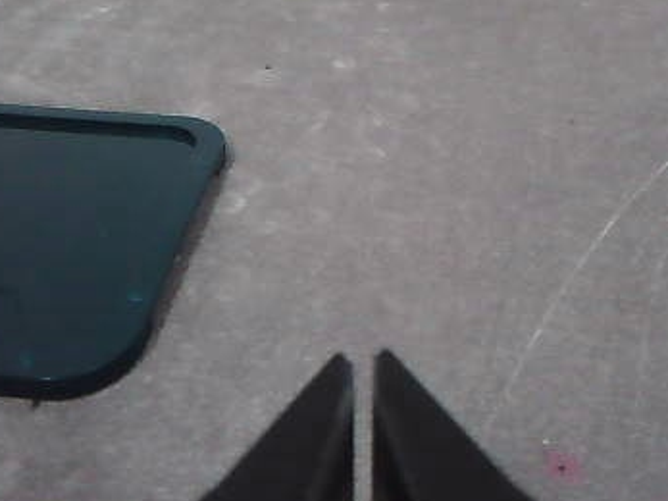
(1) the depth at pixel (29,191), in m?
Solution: About 0.356 meters
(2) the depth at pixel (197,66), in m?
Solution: About 0.455 meters
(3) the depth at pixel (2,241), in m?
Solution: About 0.330 meters
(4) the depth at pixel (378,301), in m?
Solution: About 0.312 meters
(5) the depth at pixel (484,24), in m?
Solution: About 0.508 meters
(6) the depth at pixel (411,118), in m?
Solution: About 0.417 meters
